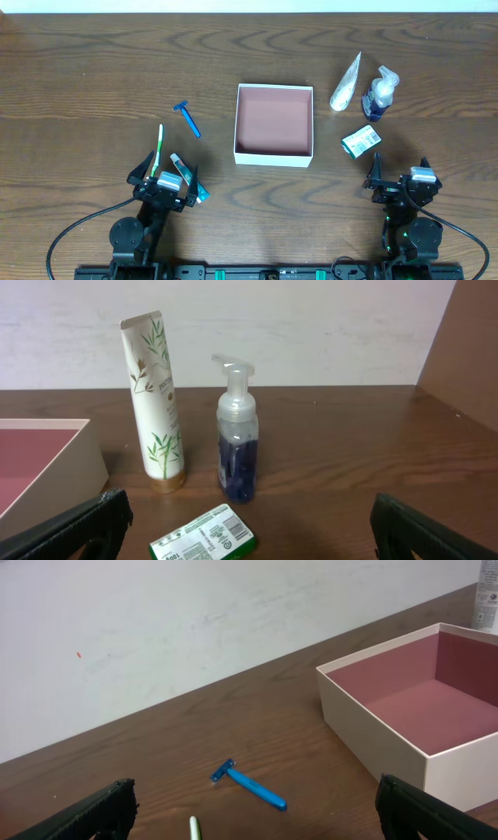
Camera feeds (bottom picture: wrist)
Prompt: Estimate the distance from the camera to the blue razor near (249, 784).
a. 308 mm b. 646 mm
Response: a

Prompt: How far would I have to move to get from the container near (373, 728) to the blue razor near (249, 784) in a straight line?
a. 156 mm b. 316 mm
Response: a

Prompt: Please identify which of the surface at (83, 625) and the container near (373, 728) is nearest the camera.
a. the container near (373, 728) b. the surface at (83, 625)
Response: a

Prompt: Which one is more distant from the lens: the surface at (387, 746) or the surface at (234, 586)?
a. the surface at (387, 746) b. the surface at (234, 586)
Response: b

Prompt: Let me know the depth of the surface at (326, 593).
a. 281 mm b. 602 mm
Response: b

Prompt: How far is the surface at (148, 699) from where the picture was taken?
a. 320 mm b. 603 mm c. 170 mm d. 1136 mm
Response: b

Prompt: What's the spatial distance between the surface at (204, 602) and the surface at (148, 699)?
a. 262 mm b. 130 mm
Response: a

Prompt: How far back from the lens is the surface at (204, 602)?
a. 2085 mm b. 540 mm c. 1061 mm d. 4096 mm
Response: b

